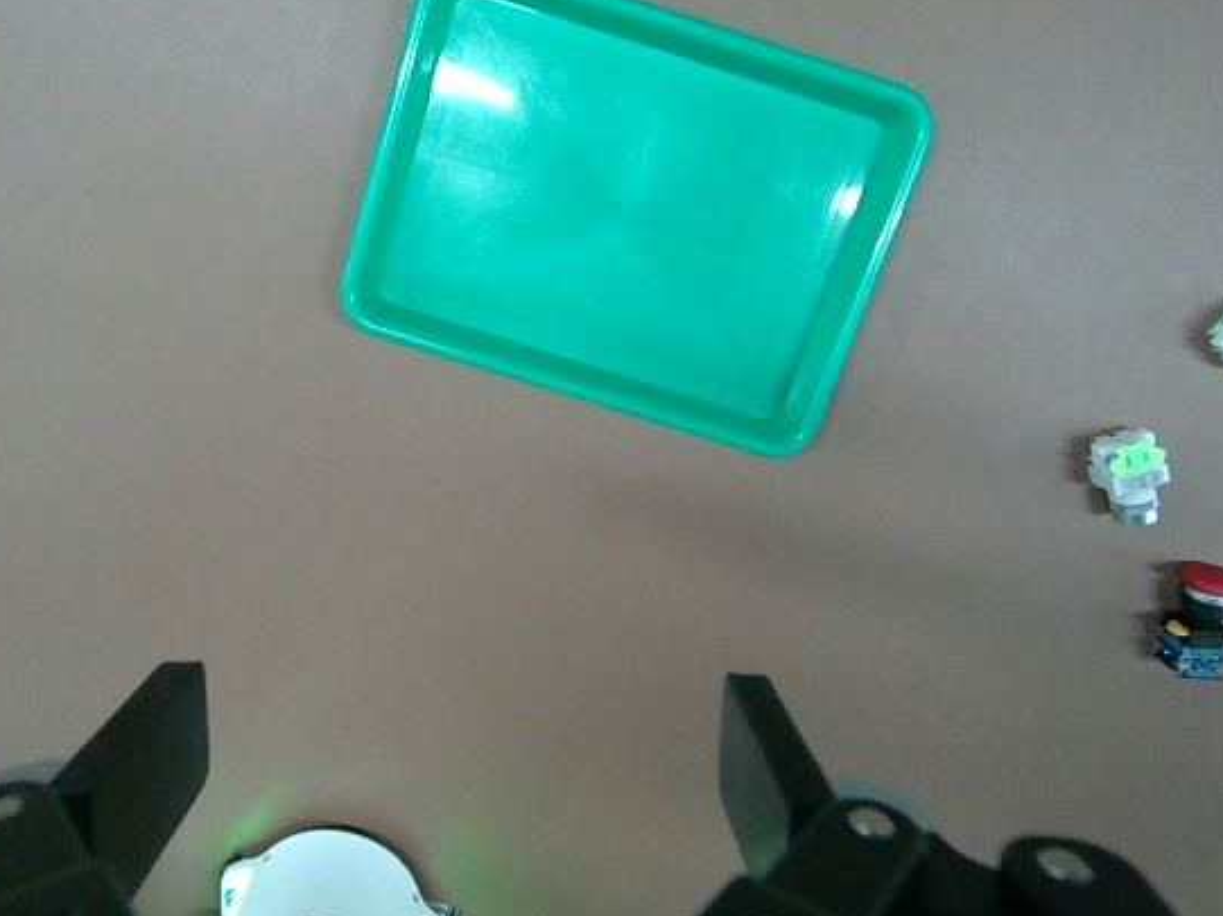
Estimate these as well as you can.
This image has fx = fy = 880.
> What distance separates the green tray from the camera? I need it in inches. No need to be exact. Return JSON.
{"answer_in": 23}
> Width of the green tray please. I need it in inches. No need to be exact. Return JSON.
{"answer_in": 13}
